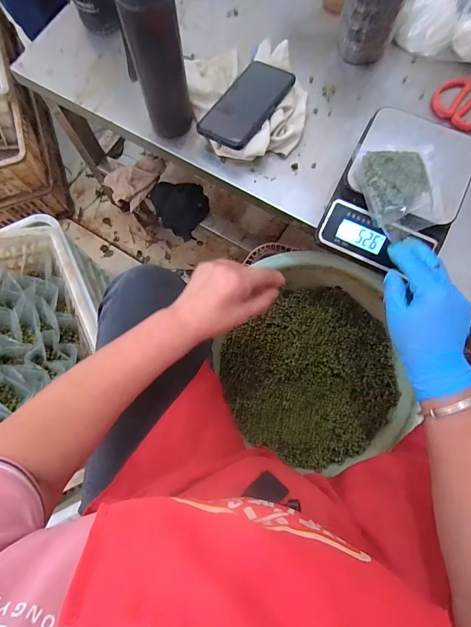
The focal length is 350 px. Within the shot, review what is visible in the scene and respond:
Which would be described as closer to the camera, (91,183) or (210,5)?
(210,5)

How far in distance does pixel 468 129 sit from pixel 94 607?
2.291 feet

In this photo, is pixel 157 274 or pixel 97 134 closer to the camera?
pixel 157 274

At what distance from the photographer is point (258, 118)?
20.02 inches

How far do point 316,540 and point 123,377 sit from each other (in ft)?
0.67

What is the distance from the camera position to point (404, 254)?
14.85 inches

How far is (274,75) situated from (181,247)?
1.672ft

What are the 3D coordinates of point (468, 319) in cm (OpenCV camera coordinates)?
(23.0, 0.6, 34.6)

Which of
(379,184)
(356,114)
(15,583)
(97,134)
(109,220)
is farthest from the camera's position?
(109,220)

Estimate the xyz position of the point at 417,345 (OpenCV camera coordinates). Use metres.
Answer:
(0.178, 0.031, 0.343)

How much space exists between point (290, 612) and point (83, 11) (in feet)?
2.57

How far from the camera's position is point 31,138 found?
0.86 m

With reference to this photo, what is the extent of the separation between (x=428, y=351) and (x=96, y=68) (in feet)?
2.12

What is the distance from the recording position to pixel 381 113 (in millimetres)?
481

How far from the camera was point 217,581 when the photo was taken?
197 millimetres

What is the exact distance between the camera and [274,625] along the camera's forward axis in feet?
0.59

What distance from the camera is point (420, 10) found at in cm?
52.2

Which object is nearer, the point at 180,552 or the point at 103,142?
the point at 180,552

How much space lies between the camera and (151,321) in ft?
1.23

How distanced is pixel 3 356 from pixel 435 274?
2.211 ft

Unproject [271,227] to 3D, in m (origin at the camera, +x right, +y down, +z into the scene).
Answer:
(0.101, -0.245, 0.994)

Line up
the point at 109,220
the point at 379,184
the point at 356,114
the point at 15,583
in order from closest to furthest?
the point at 15,583
the point at 379,184
the point at 356,114
the point at 109,220

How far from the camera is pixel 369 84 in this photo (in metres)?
0.55
